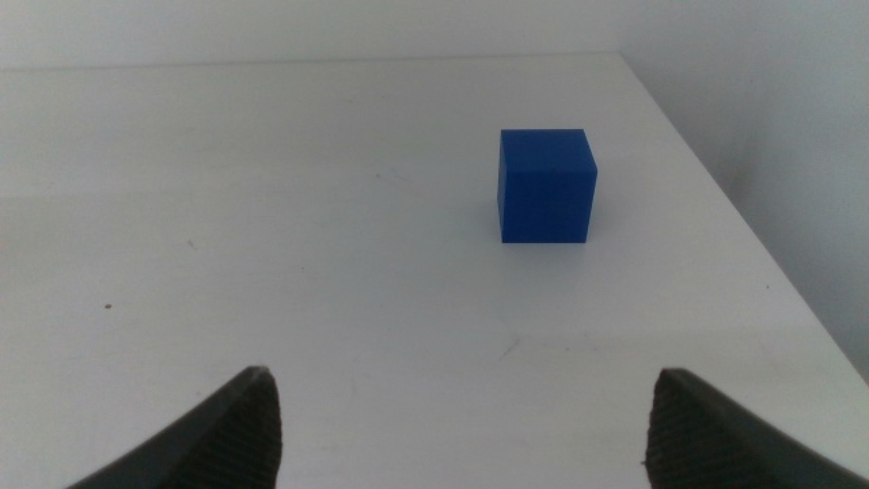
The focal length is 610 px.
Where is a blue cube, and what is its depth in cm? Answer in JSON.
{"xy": [546, 184], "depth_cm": 34.6}
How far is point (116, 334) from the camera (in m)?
0.317
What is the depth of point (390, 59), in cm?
60.6
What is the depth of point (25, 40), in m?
0.585
